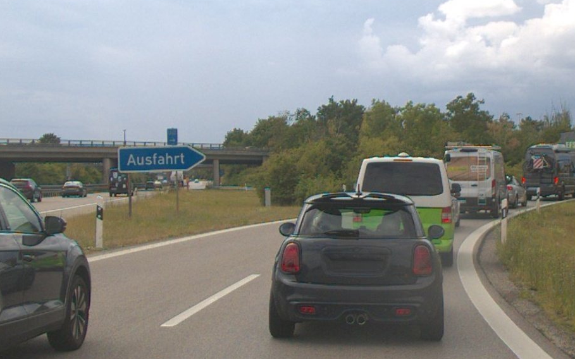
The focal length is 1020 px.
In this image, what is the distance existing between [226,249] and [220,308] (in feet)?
32.8

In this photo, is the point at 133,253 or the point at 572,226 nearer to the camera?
the point at 133,253

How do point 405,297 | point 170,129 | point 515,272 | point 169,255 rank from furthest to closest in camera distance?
point 170,129 > point 169,255 > point 515,272 > point 405,297

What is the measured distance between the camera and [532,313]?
12698mm

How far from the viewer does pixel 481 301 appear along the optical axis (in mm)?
13274

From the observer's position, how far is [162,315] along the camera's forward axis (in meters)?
11.8

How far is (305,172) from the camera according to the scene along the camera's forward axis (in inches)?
2895

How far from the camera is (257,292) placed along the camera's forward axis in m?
14.4

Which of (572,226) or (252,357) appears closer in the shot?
(252,357)

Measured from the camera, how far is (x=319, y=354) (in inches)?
359

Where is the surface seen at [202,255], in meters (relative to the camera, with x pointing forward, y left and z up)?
(20.61, 1.71, -1.46)

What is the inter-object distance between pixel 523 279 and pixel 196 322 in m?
6.97

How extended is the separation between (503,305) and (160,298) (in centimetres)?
447

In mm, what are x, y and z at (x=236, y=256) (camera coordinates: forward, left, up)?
(20687, 1026, -1474)

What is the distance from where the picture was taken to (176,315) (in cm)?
1190

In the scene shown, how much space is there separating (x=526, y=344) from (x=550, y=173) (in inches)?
1803

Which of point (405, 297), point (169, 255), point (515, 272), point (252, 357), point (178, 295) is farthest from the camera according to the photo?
point (169, 255)

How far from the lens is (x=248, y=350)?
31.3ft

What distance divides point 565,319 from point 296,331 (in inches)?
142

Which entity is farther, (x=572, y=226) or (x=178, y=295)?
(x=572, y=226)

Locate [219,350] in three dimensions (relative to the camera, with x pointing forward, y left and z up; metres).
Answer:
(9.42, 0.62, -1.50)

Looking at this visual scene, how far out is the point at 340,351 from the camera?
9382 millimetres

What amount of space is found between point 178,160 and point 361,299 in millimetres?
31995
